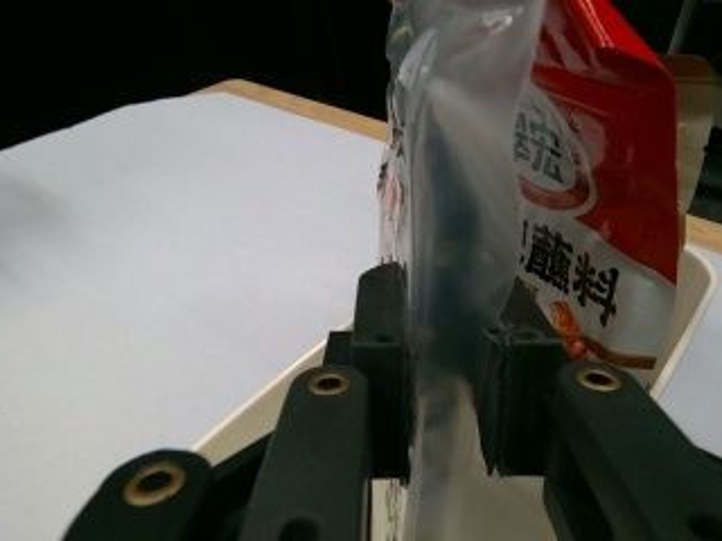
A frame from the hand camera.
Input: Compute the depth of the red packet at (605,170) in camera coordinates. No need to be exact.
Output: About 158 mm
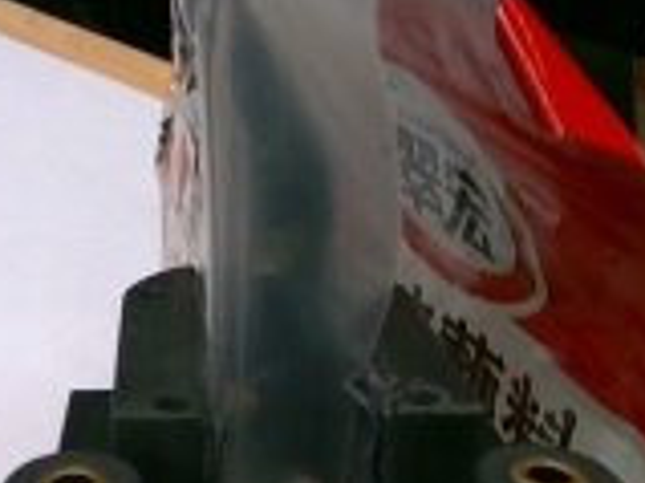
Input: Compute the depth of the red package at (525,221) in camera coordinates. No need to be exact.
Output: About 195 mm
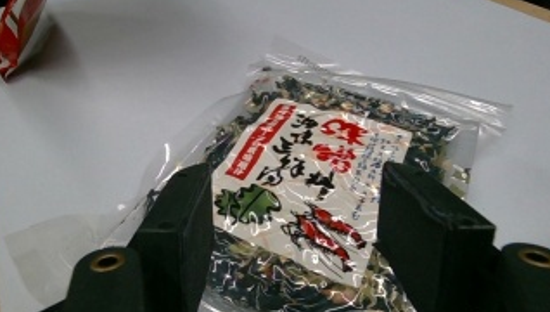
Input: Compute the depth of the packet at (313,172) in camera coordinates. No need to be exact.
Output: About 224 mm
